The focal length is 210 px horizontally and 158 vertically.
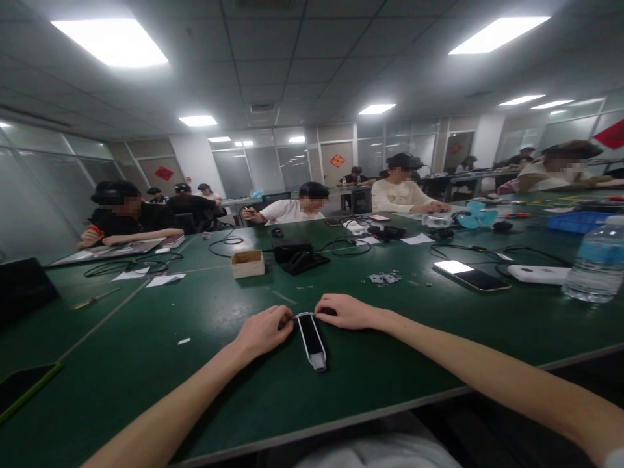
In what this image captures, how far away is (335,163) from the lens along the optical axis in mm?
5967

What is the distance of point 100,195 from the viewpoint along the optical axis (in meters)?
1.069

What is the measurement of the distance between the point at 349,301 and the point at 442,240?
0.649 m

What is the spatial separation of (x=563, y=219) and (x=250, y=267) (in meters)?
1.212

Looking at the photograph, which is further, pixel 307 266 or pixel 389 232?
pixel 389 232

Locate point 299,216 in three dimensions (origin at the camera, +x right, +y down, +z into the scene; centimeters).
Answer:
(-9.2, -16.1, 144.6)

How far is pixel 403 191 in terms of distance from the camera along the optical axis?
1.652 meters

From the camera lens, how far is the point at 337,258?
736mm

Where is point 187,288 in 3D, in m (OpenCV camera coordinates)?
(-0.387, 0.223, 0.615)

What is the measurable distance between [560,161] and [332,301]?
2.690m

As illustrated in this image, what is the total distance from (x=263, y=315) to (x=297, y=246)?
378 millimetres

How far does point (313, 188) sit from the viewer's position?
1275 millimetres

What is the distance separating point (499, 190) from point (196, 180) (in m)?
6.342

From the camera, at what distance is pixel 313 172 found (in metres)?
5.665

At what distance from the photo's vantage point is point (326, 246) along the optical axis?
878mm

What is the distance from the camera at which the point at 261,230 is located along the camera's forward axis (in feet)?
4.240

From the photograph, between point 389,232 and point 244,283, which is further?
point 389,232

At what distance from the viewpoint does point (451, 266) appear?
60.1 cm

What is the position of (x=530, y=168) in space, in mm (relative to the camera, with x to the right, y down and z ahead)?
(1851, -735, 1876)

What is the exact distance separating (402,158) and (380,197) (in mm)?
361
